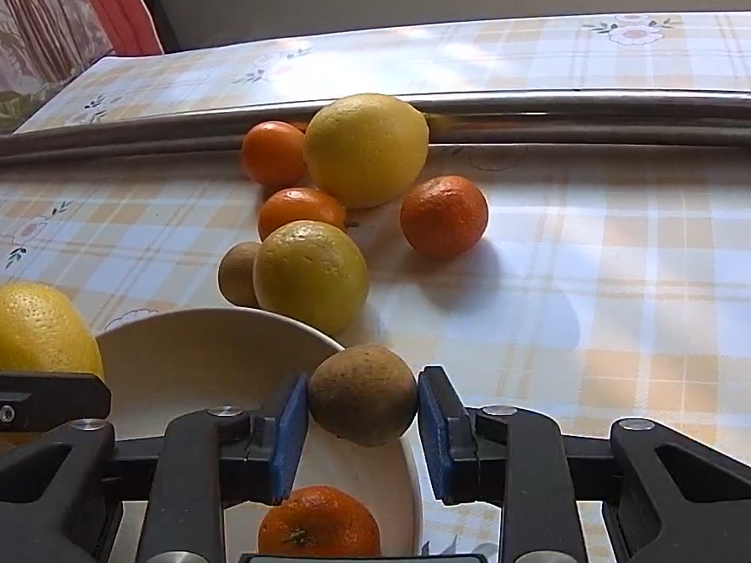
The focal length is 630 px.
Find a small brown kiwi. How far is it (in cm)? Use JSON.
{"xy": [363, 393], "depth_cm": 12.8}
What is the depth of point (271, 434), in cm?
10.2
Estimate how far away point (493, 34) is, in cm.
44.9
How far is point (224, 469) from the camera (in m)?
0.09
